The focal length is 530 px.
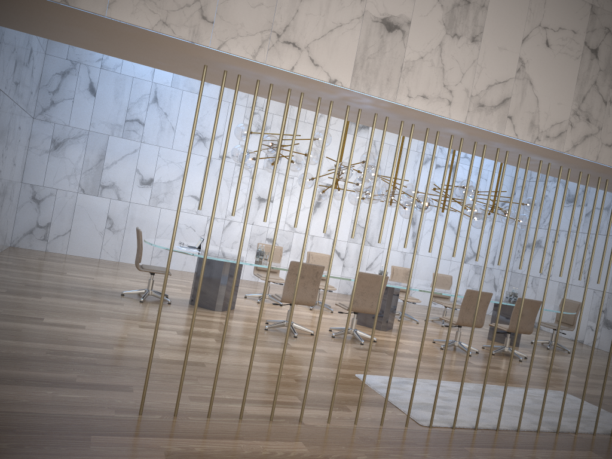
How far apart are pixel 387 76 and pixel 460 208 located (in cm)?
1044

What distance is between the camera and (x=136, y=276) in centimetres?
951

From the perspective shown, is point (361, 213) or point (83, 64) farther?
point (361, 213)

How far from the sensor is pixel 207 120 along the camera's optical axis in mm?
11278

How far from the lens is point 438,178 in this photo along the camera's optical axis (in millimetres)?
13371

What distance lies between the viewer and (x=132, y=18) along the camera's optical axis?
3.20 meters

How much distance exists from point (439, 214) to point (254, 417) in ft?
33.9

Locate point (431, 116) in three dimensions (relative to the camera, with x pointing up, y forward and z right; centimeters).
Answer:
(87, 406, 96)

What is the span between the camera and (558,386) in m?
7.09

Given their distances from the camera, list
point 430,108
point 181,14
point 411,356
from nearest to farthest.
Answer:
1. point 181,14
2. point 430,108
3. point 411,356

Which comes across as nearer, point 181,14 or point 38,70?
point 181,14

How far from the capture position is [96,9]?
313cm

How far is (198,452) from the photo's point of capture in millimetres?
3271

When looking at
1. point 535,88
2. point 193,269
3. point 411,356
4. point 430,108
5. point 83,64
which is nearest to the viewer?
point 430,108

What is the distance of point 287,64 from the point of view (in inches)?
140

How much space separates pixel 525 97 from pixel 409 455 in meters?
2.91

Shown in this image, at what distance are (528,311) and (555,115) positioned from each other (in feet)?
16.0

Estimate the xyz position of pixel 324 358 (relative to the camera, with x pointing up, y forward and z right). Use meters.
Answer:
(-1.51, 6.20, 0.22)

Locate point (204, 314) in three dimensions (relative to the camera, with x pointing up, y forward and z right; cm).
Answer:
(-118, 735, -141)

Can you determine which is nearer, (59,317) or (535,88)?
(535,88)

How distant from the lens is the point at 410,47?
152 inches

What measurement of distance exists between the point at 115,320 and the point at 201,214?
544 centimetres

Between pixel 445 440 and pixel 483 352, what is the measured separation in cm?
455
